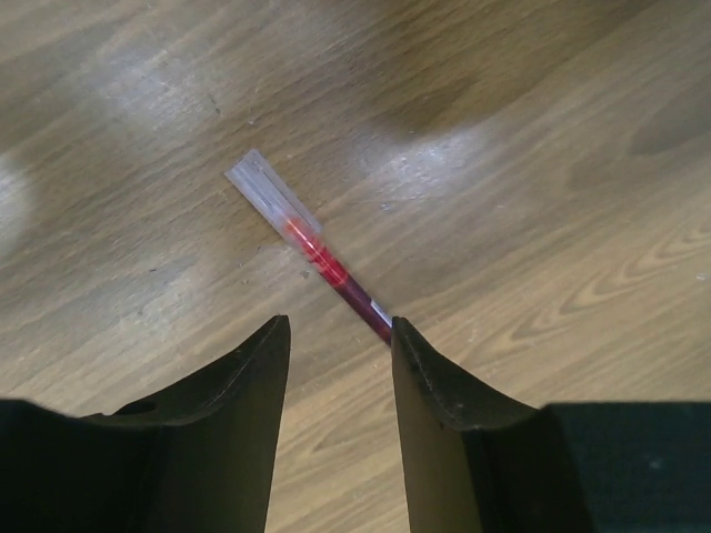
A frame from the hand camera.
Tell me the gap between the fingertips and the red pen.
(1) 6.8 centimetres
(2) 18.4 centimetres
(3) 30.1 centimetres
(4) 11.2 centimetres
1
